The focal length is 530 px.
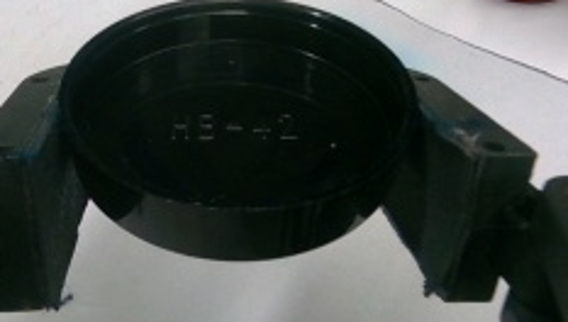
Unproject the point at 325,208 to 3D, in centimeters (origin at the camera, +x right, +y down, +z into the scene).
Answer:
(0.5, 0.5, 6.3)

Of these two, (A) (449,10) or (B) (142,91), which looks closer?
(B) (142,91)

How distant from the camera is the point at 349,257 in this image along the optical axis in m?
0.163

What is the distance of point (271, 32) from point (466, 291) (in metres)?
0.050

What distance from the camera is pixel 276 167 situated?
0.271 ft

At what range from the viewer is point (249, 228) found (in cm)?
6.0

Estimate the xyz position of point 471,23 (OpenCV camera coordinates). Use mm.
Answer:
(71, -53, 214)

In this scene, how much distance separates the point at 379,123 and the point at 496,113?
123mm

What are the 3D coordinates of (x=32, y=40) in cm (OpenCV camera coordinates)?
(-10.4, -5.0, 20.5)

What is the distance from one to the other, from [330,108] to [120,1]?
0.532ft

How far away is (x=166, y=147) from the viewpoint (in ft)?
0.271

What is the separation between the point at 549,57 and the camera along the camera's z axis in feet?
0.673

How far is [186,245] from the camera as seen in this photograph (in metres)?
0.063

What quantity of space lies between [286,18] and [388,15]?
0.136 metres

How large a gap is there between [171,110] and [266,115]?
1.6 centimetres

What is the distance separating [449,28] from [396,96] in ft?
0.474

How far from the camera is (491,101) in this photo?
0.195m

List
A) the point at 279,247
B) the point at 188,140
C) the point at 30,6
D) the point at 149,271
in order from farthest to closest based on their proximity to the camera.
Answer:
the point at 30,6, the point at 149,271, the point at 188,140, the point at 279,247

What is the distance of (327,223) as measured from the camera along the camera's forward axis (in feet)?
0.213

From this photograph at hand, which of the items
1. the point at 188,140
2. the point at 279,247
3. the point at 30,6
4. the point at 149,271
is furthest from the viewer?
the point at 30,6

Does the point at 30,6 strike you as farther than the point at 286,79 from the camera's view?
Yes

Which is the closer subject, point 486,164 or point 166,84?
point 486,164

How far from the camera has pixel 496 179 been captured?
0.217 feet
